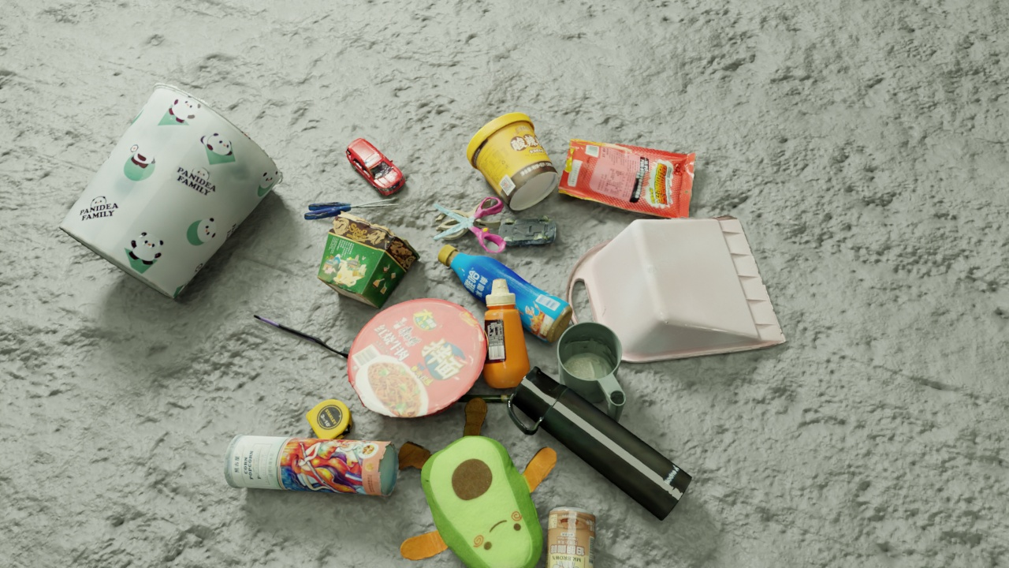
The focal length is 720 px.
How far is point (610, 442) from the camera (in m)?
0.892
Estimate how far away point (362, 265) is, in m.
1.028
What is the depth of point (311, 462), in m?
0.908
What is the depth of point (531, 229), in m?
1.104
